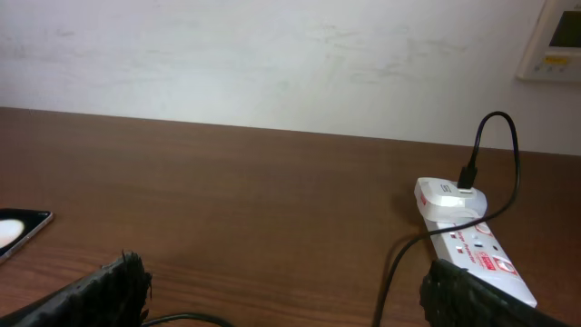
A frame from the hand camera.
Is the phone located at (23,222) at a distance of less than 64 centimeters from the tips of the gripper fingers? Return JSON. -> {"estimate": true}
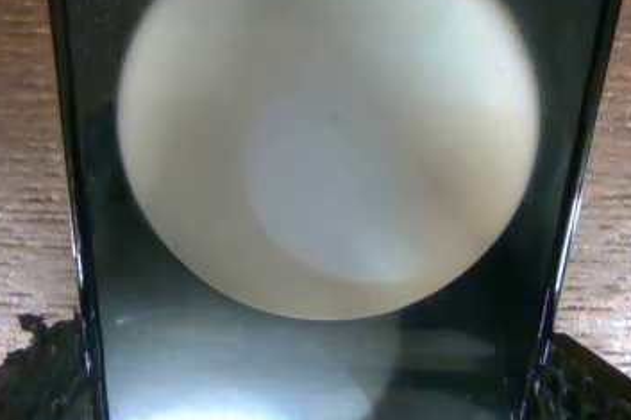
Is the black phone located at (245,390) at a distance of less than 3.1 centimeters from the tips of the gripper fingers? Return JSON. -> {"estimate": true}
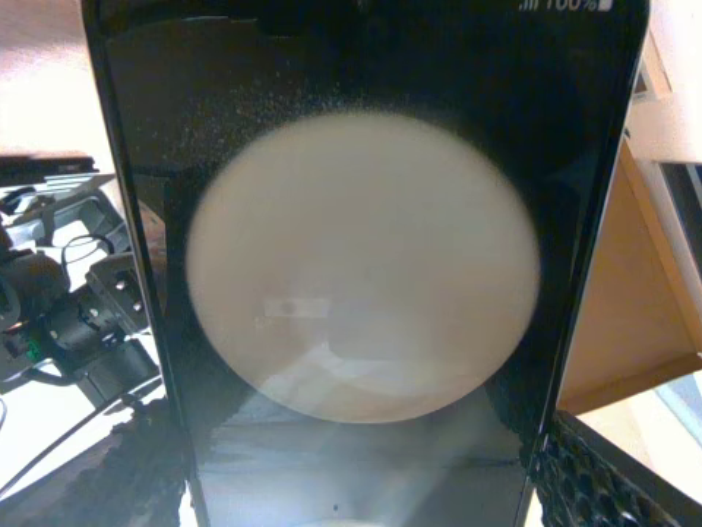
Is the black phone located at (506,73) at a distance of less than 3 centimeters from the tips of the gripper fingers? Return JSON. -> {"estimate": false}
